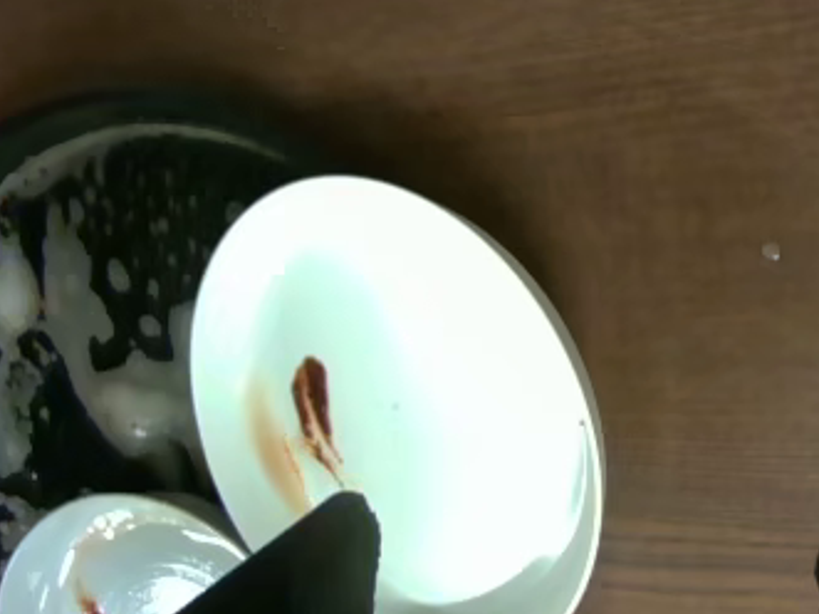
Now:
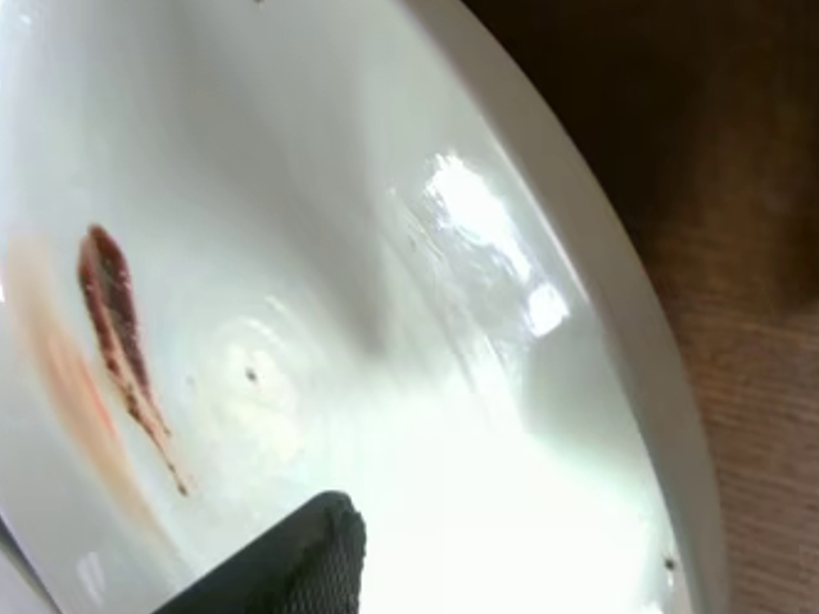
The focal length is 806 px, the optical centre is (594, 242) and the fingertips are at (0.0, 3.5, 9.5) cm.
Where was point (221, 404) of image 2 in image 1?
[374, 433]
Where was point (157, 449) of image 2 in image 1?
[331, 475]
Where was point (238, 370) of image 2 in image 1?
[387, 409]
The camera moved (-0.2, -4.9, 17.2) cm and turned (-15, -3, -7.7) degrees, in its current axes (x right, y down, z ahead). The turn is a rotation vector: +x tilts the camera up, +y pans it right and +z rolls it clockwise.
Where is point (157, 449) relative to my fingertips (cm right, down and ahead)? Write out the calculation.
Same point in image 1: (331, 475)
Lens distortion: small
Corrected for the turn = (331, 475) rotated by (15, 3, 7.7) degrees = (372, 224)
Shift in y = 224 - 449 = -225 px
Pixels from centre = 224 - 242 = -18 px
Depth = (focal length * move down - pixels from centre * move ahead) / shift = (806 * (-4.9) - (-18) * 17.2) / (-225) = (-3949.4 - (-309.6)) / (-225) = -3639.8 / (-225) = 16.2 cm
Right of the camera = (x - centre x) * depth / focal length = (157 - 594) * 16.2 / 806 = -8.8 cm
Down from the camera = (y - centre y) * depth / focal length = (449 - 242) * 16.2 / 806 = 4.2 cm
From the fingertips = (right, down, depth) - fingertips = (-8.8, 4.2, 16.2) - (0.0, 3.5, 9.5) = (-8.8, 0.7, 6.7) cm
Between the fingers? no
